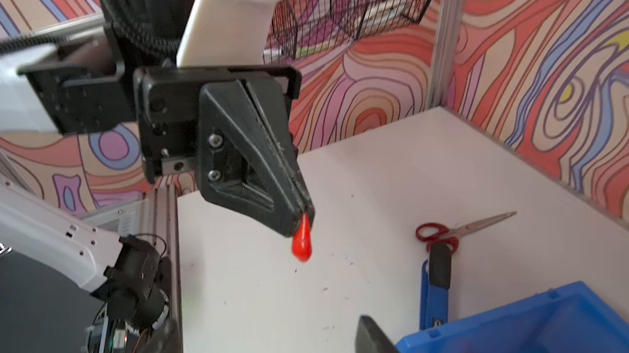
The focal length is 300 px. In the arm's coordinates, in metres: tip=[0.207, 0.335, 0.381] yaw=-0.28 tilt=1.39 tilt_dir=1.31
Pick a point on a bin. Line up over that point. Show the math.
Bin: pixel (509, 327)
Where the gripper would land: below the picture
Error right in the picture ≈ 0.225 m
Error up in the picture ≈ 0.121 m
Picture right, in the arm's axes = (cos(yaw), sin(yaw)) = (cos(-0.28), sin(-0.28)) = (0.961, -0.276)
Picture up, in the arm's axes = (-sin(yaw), cos(yaw)) = (0.276, 0.961)
Move = error right × picture right + error up × picture up = 0.225 × (0.961, -0.276) + 0.121 × (0.276, 0.961) = (0.250, 0.054) m
New position = tip + move = (0.207, 0.335) + (0.250, 0.054) = (0.457, 0.389) m
Length of the move = √(0.250² + 0.054²) = 0.256 m
Lined up before moving (within 0.02 m)? 0.256 ≥ 0.02, so no
